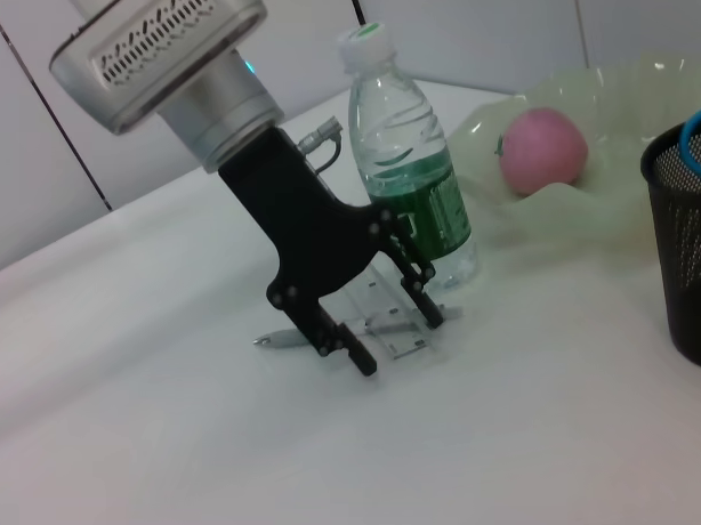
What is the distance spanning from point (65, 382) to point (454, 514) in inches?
13.86

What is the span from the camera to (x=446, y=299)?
47.0 centimetres

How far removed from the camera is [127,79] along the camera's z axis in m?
0.305

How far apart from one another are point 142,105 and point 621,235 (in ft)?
1.012

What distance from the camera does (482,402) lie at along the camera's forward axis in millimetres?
380

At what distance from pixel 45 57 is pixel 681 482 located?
30.85 inches

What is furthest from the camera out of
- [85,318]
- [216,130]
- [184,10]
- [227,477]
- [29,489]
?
[85,318]

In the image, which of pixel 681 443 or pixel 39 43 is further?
pixel 39 43

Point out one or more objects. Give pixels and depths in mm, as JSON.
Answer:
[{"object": "green-labelled bottle", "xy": [411, 170], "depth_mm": 430}]

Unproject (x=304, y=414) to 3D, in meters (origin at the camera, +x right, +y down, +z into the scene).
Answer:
(-0.028, 0.093, 0.421)

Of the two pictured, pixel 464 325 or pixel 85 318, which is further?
pixel 85 318

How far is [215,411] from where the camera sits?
0.453m

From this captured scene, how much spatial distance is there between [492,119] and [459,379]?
0.269 meters

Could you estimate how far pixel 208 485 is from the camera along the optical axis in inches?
15.70

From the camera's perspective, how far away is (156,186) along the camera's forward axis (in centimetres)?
92.1

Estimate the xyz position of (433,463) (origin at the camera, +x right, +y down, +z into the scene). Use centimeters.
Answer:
(4.2, 10.4, 35.6)

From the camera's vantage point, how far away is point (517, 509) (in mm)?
318

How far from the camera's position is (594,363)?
14.83 inches
